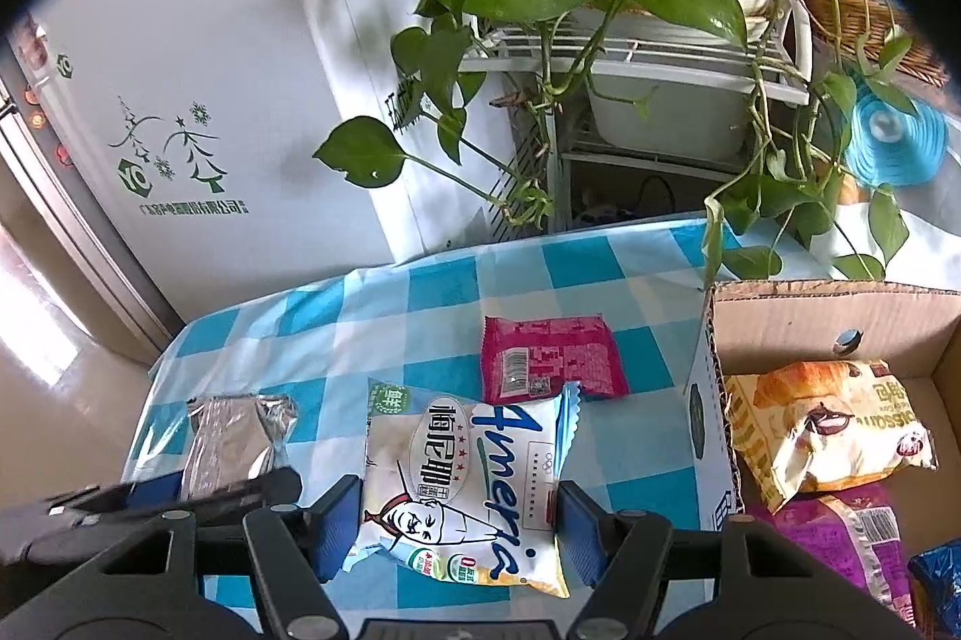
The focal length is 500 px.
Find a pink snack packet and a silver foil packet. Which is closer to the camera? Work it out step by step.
Pink snack packet: pixel (527, 358), depth ≈ 30.2 cm
Silver foil packet: pixel (240, 434), depth ≈ 22.6 cm
Comparison: 22.6 < 30.2
Answer: silver foil packet
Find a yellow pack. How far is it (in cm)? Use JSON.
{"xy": [833, 424], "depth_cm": 17.4}
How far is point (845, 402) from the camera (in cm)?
18.0
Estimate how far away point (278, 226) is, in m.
0.432
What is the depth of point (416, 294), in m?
0.389
